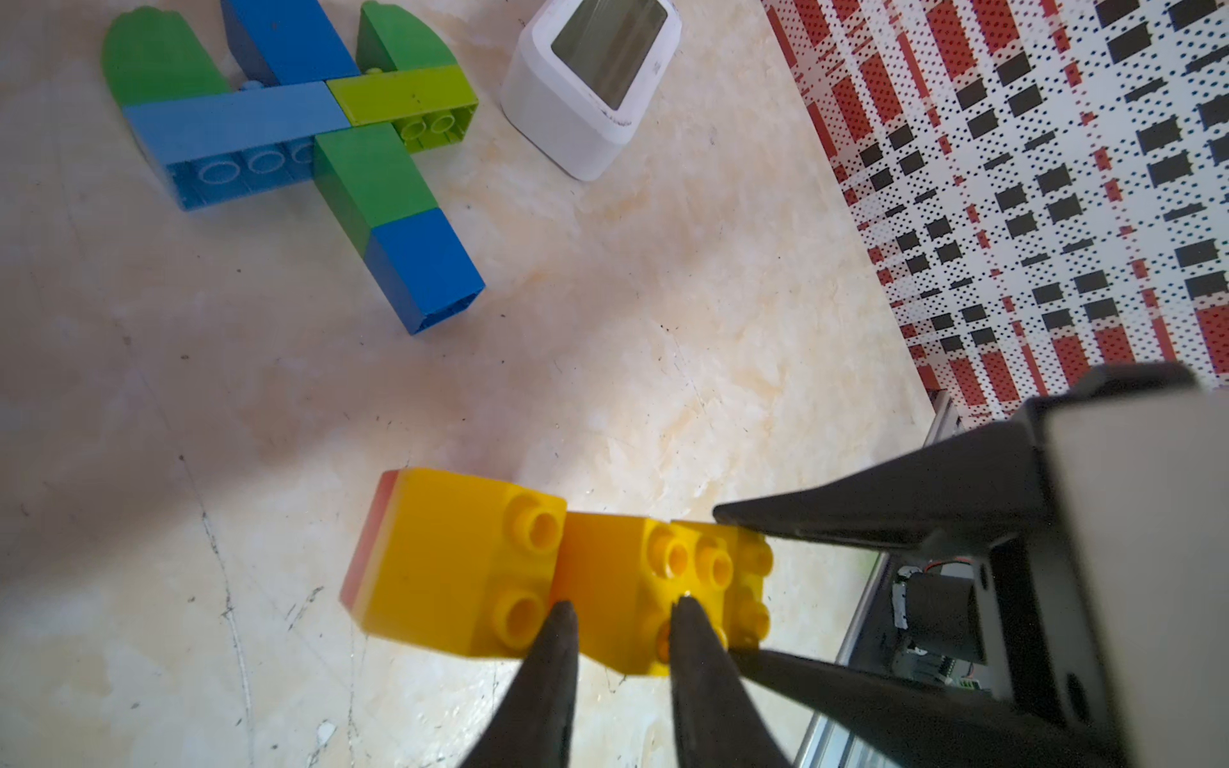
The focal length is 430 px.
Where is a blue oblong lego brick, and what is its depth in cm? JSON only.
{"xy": [416, 257], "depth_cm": 18.5}
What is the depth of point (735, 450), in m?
0.324
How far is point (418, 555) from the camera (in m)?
0.091
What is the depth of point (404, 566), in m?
0.090
